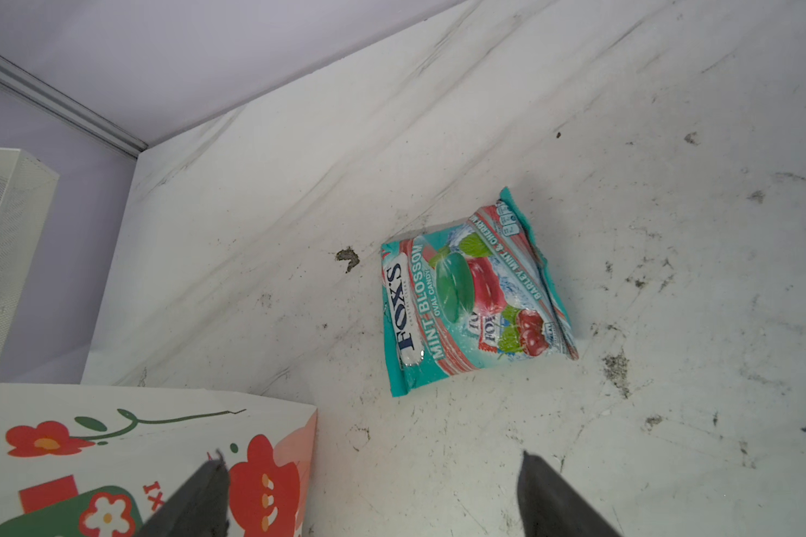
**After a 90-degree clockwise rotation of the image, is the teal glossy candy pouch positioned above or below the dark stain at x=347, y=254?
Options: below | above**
below

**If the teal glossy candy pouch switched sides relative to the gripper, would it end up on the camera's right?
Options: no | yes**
no

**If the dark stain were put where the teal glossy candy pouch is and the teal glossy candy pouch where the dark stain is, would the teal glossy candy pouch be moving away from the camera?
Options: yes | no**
yes

